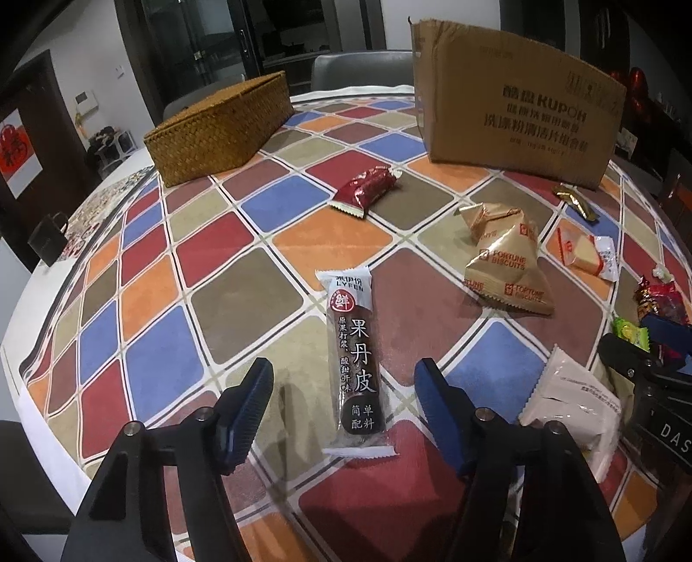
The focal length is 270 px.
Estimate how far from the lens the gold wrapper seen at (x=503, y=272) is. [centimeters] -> 12.2 cm
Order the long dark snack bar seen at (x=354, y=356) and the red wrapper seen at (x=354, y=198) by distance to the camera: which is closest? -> the long dark snack bar
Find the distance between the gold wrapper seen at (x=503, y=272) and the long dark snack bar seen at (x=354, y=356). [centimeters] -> 8.9 cm
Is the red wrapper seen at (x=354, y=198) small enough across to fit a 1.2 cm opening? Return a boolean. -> false
